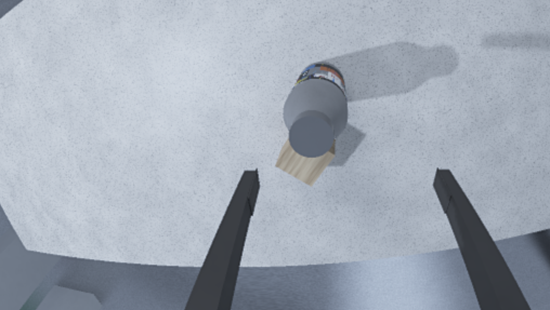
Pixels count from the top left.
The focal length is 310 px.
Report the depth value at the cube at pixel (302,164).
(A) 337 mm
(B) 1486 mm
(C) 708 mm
A
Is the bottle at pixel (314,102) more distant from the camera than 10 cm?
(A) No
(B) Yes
B
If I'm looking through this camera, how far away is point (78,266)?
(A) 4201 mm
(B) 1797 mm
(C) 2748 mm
B
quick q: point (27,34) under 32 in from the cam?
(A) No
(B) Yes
B
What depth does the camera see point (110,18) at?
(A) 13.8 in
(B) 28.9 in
A
